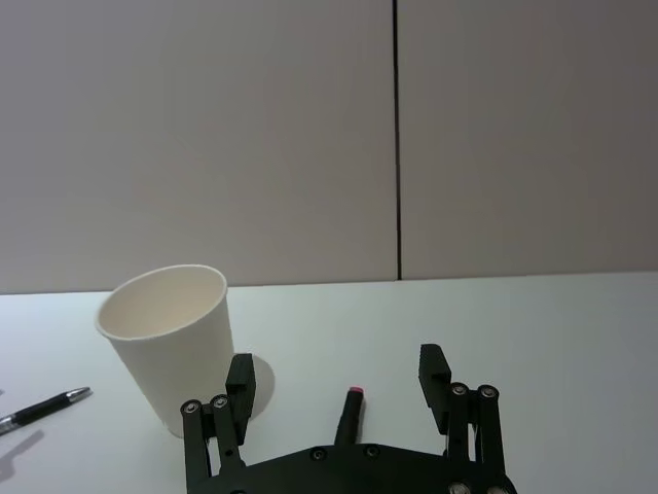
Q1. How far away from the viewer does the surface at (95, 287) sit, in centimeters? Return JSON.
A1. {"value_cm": 50.8}

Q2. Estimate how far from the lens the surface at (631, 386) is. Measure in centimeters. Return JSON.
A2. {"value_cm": 30.7}

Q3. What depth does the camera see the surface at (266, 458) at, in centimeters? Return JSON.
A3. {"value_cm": 29.4}

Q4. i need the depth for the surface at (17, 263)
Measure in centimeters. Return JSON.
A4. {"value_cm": 49.9}

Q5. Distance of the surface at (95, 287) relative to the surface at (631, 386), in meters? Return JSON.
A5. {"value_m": 0.565}

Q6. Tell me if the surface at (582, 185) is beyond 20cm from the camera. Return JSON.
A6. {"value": true}

